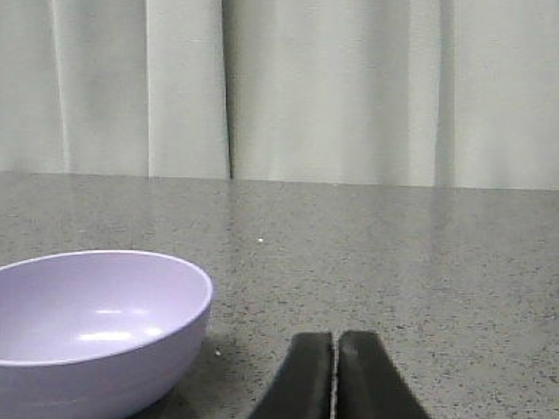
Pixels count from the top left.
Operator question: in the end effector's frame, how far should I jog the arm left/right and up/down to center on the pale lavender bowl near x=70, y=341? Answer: left by 14.6 centimetres, down by 14.1 centimetres
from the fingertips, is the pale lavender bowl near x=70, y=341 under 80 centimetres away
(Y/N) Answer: Y
